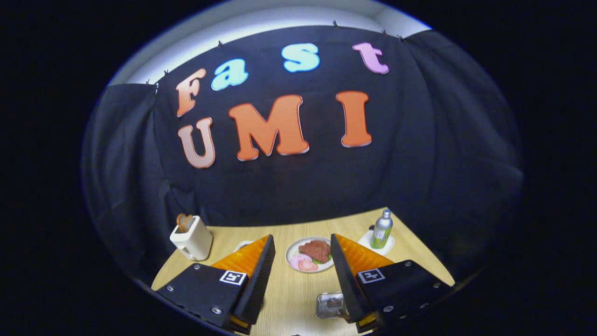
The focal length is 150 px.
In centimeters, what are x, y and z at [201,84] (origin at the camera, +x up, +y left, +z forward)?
(57.3, 56.8, 56.1)

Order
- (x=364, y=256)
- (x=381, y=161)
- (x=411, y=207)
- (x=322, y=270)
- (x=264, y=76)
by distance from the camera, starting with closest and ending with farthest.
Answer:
(x=364, y=256)
(x=322, y=270)
(x=264, y=76)
(x=381, y=161)
(x=411, y=207)

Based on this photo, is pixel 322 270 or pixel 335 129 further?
pixel 335 129

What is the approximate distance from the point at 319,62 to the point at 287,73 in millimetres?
163

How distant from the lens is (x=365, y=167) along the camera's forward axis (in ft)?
2.352

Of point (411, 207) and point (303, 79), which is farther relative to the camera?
point (411, 207)

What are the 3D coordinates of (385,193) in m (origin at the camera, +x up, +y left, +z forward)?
(-0.130, -0.479, 0.786)

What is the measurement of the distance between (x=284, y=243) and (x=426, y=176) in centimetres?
86.4

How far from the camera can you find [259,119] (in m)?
0.642

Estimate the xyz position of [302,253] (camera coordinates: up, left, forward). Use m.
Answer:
(-0.337, 0.000, 0.496)

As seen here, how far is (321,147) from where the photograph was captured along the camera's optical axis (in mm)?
686

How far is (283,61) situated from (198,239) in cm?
98.7

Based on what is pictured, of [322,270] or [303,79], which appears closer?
[322,270]

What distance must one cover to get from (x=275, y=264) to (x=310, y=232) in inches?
9.46

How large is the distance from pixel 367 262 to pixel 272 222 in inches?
34.52

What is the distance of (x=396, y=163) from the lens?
703 mm

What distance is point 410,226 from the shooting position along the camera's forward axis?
819mm

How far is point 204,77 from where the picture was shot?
54.5 cm

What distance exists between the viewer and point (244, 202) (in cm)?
83.6

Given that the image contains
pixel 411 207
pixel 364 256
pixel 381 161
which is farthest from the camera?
pixel 411 207

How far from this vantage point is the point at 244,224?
912 mm

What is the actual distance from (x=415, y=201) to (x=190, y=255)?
122.3 cm

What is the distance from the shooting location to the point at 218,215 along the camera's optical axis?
0.909 metres
